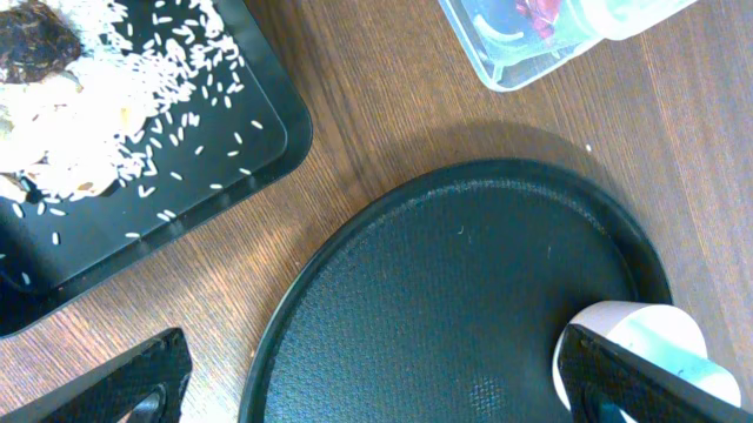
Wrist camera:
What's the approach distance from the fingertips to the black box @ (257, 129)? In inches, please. 6.1 inches
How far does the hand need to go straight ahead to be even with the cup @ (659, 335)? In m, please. 0.140 meters
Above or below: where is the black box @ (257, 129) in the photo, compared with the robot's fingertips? above
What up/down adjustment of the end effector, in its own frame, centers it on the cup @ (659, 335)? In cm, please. down 13.1 centimeters
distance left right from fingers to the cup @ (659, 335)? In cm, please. right 20.7 centimeters
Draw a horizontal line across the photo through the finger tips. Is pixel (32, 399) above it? no
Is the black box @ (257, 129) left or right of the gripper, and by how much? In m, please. left 0.072 meters
